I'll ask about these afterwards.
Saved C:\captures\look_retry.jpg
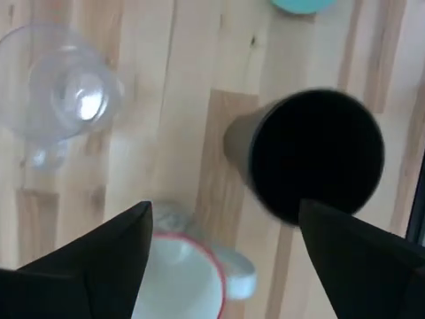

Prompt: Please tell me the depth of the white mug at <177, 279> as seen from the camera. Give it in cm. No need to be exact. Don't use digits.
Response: eighteen centimetres

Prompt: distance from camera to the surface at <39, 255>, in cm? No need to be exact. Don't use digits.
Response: twenty-seven centimetres

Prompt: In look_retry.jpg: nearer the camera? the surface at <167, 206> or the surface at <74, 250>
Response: the surface at <74, 250>

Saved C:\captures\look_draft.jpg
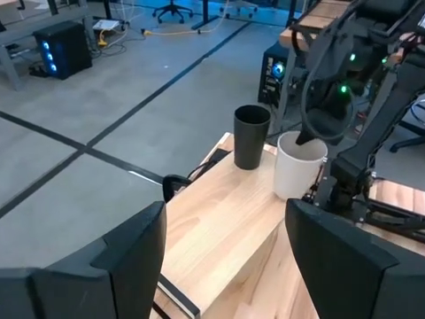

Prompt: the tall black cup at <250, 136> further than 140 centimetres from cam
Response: no

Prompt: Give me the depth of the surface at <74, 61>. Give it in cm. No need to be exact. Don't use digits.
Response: three hundred twenty centimetres

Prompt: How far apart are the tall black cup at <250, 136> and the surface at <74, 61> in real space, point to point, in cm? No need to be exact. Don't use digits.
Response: three hundred twenty-eight centimetres

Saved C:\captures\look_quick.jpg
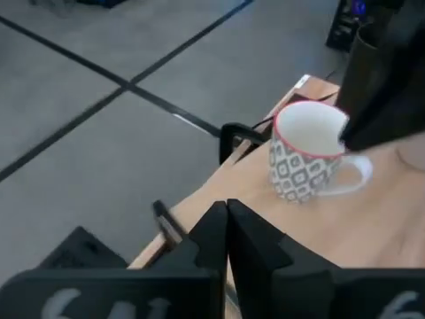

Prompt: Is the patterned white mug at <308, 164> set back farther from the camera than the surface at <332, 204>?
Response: no

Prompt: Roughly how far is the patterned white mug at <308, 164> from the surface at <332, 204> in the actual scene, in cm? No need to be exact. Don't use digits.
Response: ten centimetres

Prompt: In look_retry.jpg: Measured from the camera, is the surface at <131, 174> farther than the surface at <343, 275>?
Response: yes

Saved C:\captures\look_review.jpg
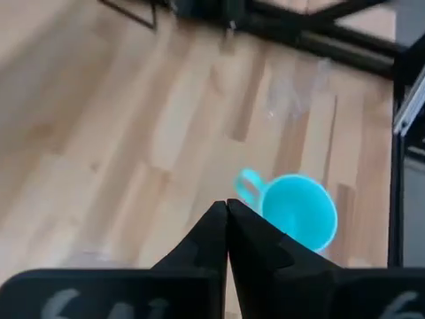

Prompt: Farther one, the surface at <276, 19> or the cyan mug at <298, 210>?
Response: the surface at <276, 19>

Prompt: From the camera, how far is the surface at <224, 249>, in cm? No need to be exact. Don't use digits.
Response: seven centimetres

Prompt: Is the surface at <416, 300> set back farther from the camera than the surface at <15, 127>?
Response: no

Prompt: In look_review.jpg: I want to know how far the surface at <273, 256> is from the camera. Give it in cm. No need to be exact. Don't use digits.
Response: six centimetres

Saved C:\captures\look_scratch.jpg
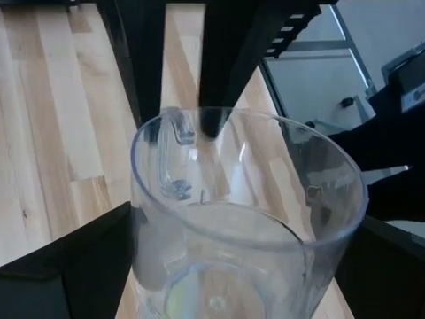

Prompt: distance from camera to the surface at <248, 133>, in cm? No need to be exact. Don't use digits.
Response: twelve centimetres

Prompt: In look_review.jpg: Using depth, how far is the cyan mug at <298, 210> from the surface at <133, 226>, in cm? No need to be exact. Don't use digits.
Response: twenty-one centimetres

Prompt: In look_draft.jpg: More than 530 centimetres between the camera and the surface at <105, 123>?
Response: no

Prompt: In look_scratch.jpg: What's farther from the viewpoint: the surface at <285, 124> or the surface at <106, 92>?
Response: the surface at <106, 92>

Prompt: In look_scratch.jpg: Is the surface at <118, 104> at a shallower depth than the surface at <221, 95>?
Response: no

